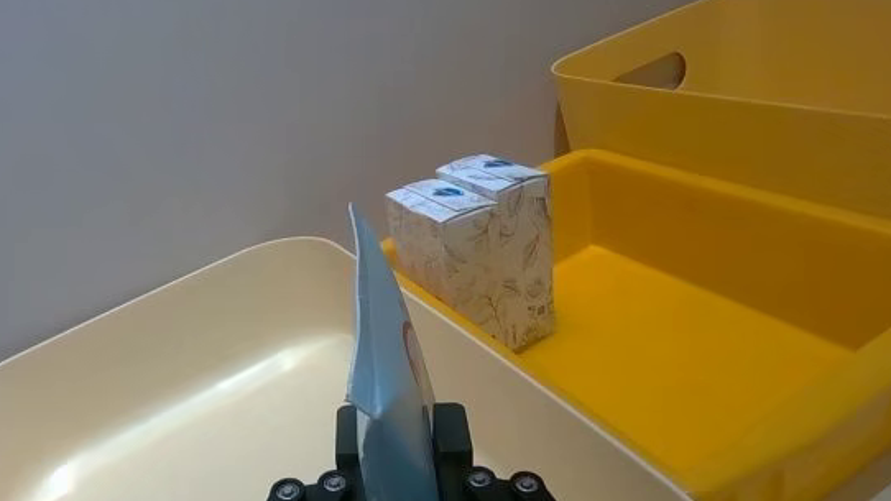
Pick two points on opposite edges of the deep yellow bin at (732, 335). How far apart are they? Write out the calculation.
True span ≈ 23.8 cm
Edge pixels: (546, 166), (890, 444)
Apparent span = √((890 − 546)² + (444 − 166)²) = 442 px
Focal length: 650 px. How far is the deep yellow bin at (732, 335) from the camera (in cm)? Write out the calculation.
Distance = focal length × true span / apparent span = 650 × 23.8 / 442 = 35.0 cm
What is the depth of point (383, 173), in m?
0.435
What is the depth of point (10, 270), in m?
0.360
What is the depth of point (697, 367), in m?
0.333
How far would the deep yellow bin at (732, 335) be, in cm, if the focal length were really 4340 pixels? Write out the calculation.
Distance = focal length × true span / apparent span = 4340 × 23.8 / 442 = 233.7 cm
